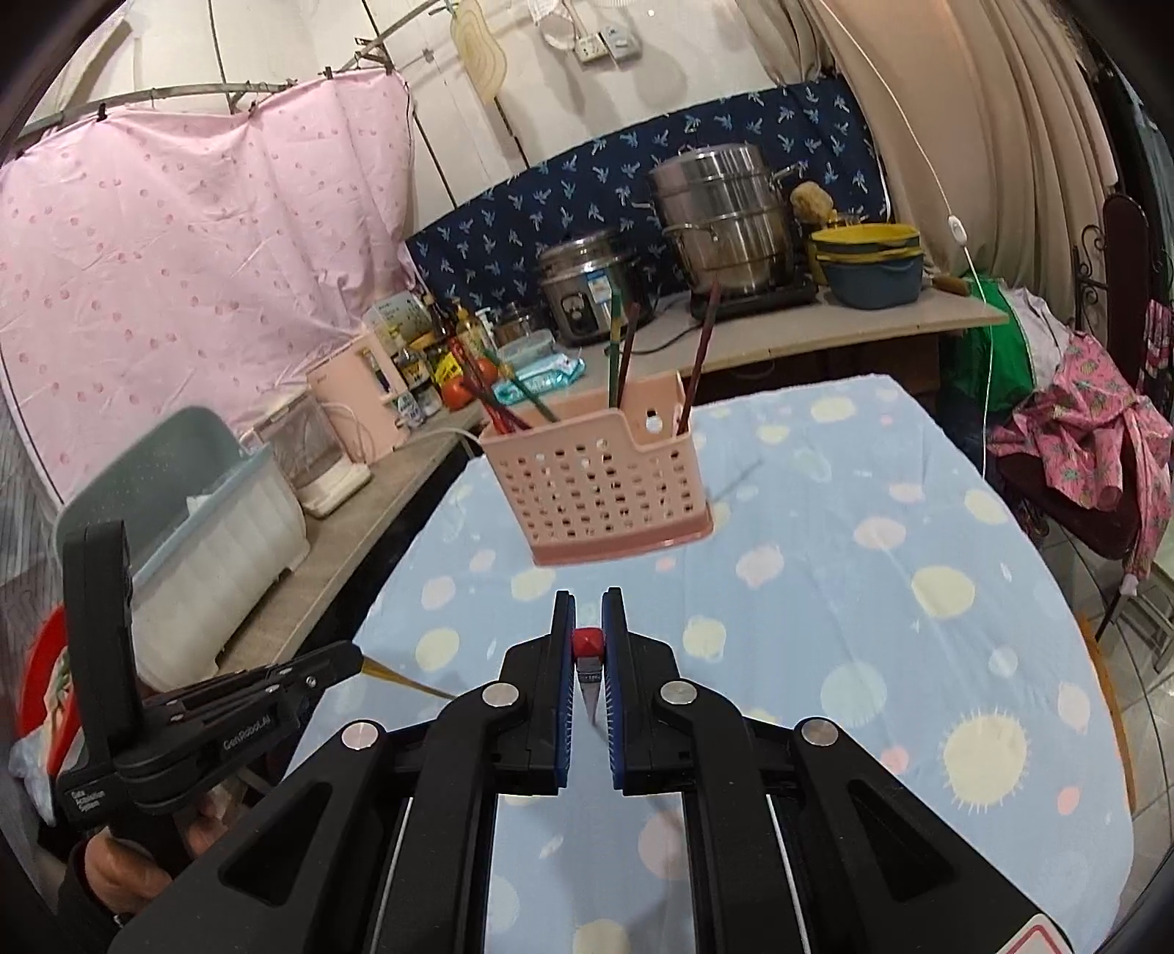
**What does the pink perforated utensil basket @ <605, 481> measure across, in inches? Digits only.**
7.1

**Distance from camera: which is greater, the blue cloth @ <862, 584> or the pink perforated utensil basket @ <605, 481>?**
pink perforated utensil basket

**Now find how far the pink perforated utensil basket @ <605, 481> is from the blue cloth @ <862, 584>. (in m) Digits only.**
0.234

